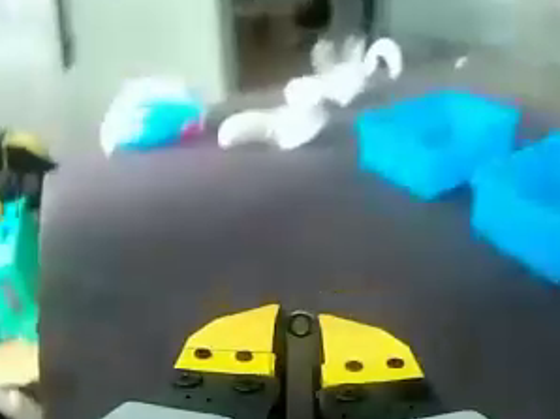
Depth reading at the spot at x=498, y=27? (Unit: inches) Answer in a sentence.
=> Measured from the camera, the spot at x=498, y=27 is 21.5in away.
Straight-line distance, the spot at x=404, y=19 to the dark worktop at x=252, y=228? (Unit: inches) Answer in a sentence.
=> Between the spot at x=404, y=19 and the dark worktop at x=252, y=228, the distance is 24.5in.
Is the dark worktop at x=252, y=228 nearer to the camera than the spot at x=410, y=123, or the other way round? Answer in a sentence.
=> Weighing the spot at x=410, y=123 against the dark worktop at x=252, y=228 for camera distance, the nearer is the dark worktop at x=252, y=228.
The spot at x=404, y=19 is how far from the camera? (Unit: inches) Answer in a sentence.
=> The spot at x=404, y=19 sits 28.8in from the camera.
How far off is the spot at x=416, y=113 from the spot at x=168, y=51? (Unit: inches) Answer in a sentence.
=> The vector from the spot at x=168, y=51 to the spot at x=416, y=113 has a length of 54.5in.
which is nearer, the spot at x=416, y=113 or the spot at x=83, y=282
Answer in a sentence.
=> Measured from the camera, the closer of the spot at x=416, y=113 and the spot at x=83, y=282 is the spot at x=83, y=282.
Is the spot at x=290, y=121 further back in the scene than the spot at x=168, y=51? Answer yes or no.
=> no
